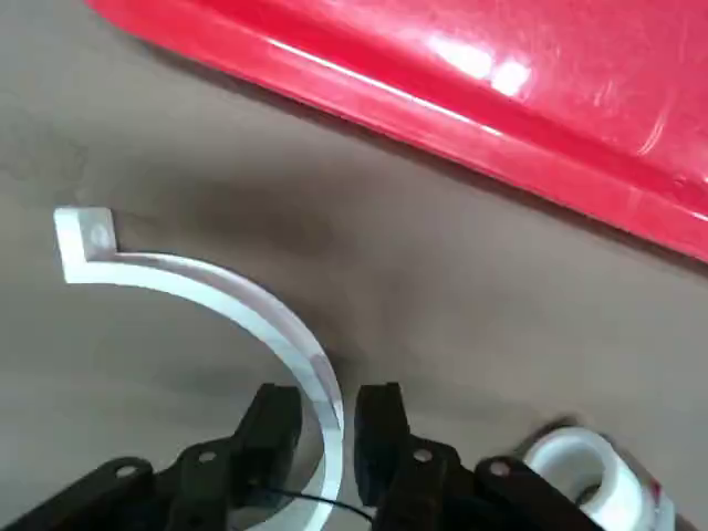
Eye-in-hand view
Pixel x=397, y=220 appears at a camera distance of 161 millimeters.
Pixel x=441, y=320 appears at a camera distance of 175 millimeters.
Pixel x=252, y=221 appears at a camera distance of 160 millimeters.
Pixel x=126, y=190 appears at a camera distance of 155 millimeters.
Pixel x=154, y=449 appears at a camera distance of 192 millimeters.
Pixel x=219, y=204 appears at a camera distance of 157 millimeters.
